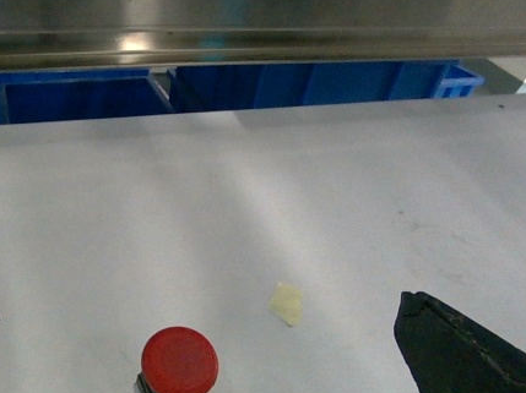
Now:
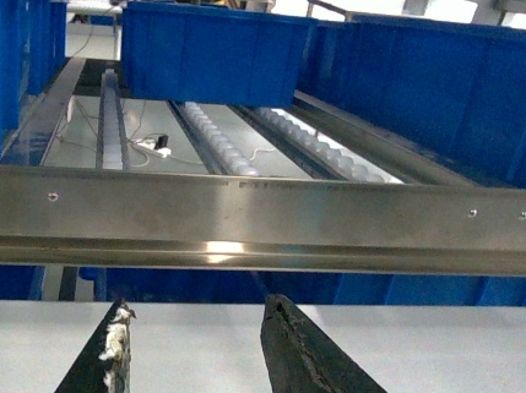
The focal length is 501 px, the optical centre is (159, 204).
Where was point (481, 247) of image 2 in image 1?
[401, 27]
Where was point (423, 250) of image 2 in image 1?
[345, 33]
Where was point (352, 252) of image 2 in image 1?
[272, 40]
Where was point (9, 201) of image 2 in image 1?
out of view
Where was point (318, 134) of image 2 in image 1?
out of view
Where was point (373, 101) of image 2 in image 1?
out of view
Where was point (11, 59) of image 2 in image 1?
out of view
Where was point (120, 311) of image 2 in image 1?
on the gripper
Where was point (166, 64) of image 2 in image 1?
out of view
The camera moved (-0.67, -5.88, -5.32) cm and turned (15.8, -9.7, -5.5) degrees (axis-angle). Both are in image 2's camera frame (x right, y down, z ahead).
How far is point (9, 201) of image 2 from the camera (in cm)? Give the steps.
Same point in image 1: out of view, so can't triangulate
Depth by eye ≈ 43.0 cm
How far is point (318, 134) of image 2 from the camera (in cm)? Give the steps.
Same point in image 1: out of view, so can't triangulate
Depth by eye ≈ 84.9 cm
